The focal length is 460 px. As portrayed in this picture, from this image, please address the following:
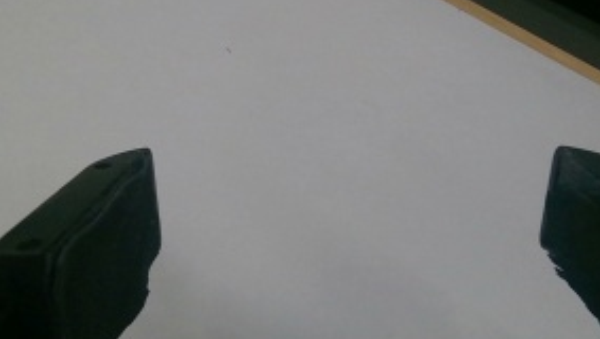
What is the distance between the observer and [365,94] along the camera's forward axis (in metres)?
0.258

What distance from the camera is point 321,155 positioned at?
21.3cm

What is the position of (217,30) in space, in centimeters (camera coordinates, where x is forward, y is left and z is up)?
(25.6, 4.6, 7.9)

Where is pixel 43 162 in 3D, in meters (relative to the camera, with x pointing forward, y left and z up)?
(0.166, 0.091, 0.003)

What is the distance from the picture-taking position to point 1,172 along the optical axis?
0.158 meters

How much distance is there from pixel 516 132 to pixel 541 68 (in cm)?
11.4

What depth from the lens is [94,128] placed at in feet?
0.602

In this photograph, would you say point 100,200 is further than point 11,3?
No

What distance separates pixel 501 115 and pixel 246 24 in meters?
0.169

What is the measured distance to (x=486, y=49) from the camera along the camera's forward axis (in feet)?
1.154

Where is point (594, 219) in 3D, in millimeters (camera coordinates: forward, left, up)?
(79, -51, -9)

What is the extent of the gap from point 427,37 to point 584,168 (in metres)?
0.276

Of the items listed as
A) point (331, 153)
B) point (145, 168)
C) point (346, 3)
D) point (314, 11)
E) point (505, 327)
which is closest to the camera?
point (145, 168)

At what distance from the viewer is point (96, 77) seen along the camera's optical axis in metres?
0.202

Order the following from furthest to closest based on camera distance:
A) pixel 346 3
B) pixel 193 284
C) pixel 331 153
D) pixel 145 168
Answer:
1. pixel 346 3
2. pixel 331 153
3. pixel 193 284
4. pixel 145 168

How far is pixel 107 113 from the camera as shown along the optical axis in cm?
19.1

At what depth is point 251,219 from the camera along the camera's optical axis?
0.177 metres

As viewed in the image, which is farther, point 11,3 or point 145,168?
point 11,3

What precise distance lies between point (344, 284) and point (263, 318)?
3.4 centimetres

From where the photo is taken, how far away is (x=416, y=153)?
23.6 centimetres

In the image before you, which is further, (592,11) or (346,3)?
(592,11)
